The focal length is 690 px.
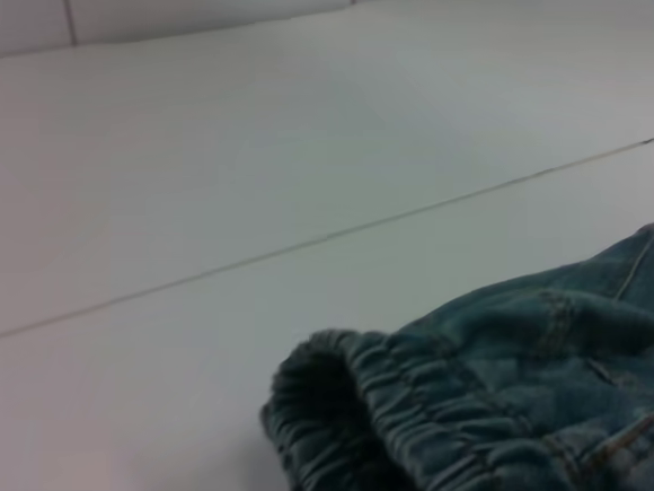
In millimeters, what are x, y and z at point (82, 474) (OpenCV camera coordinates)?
(-95, 90, 268)

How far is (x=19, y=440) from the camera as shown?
28.4 cm

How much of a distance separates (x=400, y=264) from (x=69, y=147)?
32.5cm

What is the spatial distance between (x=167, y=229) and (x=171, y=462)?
19.7cm

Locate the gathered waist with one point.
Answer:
[395,424]

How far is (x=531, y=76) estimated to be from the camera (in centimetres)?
69.8

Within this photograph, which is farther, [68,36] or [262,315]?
[68,36]

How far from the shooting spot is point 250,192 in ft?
1.590

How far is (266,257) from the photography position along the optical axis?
1.333 feet

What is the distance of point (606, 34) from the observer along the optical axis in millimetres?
835

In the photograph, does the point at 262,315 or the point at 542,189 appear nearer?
the point at 262,315

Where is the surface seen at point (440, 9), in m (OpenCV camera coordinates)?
(0.160, -0.334, 0.989)

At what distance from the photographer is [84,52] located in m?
0.840

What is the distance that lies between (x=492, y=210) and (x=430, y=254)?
0.071 metres

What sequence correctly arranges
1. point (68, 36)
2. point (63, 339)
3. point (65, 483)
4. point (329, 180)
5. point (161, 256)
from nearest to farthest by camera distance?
point (65, 483), point (63, 339), point (161, 256), point (329, 180), point (68, 36)

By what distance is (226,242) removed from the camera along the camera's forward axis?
16.66 inches

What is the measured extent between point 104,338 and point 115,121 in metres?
0.332

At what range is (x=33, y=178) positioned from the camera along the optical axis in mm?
518
